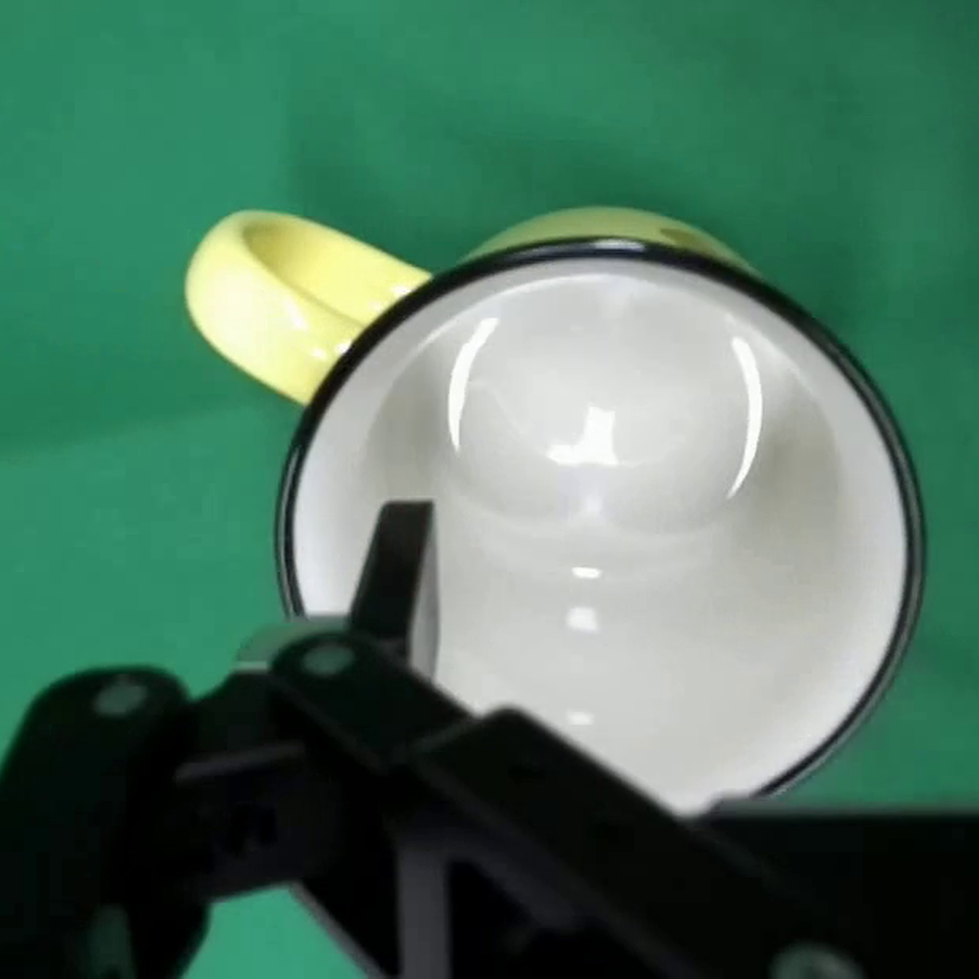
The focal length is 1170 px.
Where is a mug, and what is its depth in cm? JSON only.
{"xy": [585, 388], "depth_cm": 23.8}
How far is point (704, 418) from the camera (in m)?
0.24
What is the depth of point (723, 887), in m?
0.08
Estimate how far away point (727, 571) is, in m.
0.23
